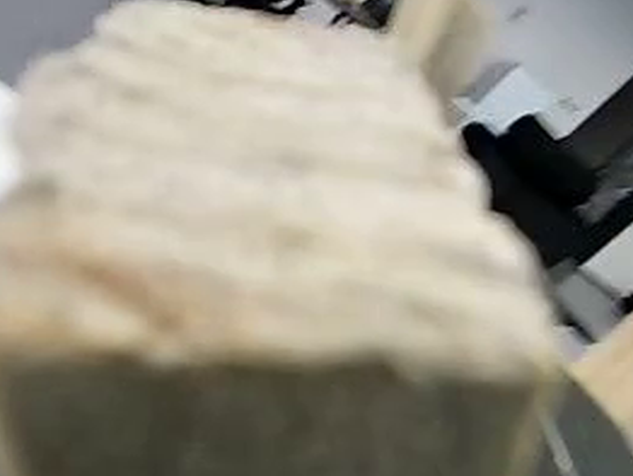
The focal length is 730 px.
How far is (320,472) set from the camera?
0.052 m

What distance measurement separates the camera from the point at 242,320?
4.6cm

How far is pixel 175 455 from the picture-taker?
4.9cm

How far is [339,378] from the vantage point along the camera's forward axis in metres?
0.048

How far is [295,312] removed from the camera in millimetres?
47

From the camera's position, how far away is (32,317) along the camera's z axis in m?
0.043

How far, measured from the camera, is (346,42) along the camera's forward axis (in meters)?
0.076

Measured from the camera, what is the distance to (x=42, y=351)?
1.69 inches

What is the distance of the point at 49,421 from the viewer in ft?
0.153
